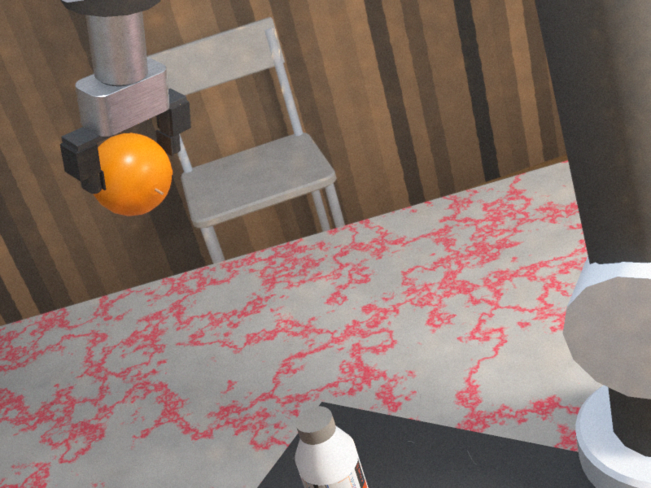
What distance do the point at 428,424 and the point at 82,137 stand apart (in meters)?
0.409

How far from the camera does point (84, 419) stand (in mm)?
967

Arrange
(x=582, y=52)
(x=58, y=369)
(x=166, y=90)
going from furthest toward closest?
1. (x=58, y=369)
2. (x=166, y=90)
3. (x=582, y=52)

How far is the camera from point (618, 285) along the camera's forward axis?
58.4 centimetres

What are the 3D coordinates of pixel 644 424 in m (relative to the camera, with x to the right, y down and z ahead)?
(0.242, 0.137, 0.661)

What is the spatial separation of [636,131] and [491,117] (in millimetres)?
2653

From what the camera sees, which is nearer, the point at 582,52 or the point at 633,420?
the point at 582,52

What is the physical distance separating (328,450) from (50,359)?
536 millimetres

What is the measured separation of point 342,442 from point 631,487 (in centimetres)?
22.3

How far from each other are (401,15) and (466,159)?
594mm

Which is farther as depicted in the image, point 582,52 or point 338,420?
point 338,420

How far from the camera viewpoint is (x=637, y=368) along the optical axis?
614 millimetres

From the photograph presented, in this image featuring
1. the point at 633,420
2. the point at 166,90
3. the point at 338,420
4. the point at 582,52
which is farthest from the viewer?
the point at 338,420

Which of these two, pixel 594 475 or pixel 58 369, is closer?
pixel 594 475

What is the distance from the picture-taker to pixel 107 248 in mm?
3000

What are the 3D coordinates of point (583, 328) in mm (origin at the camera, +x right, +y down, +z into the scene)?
(183, 60, 616)

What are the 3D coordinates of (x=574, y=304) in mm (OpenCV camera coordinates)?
(174, 42, 608)

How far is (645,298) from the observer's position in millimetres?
580

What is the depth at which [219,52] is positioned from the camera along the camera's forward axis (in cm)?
268.7

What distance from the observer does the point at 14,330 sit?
1.183 m

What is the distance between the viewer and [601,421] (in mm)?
721

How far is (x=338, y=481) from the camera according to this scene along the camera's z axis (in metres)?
0.691

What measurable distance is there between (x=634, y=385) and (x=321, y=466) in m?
0.244
